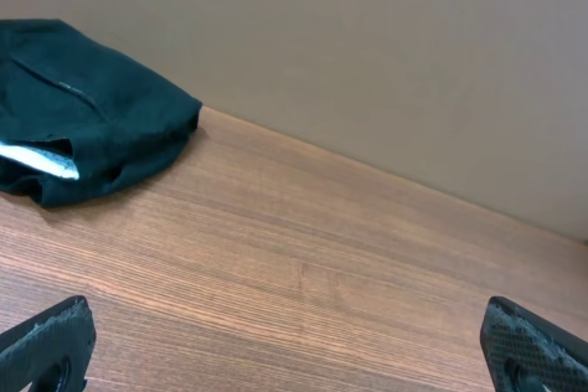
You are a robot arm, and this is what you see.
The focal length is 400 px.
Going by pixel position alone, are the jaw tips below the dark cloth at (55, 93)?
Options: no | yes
yes

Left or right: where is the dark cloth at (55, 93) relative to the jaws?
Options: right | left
left

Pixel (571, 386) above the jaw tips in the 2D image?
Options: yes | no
no

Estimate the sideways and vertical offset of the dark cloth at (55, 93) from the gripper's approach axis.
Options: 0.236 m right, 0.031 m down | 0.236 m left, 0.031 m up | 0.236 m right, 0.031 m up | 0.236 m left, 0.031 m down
0.236 m left, 0.031 m down

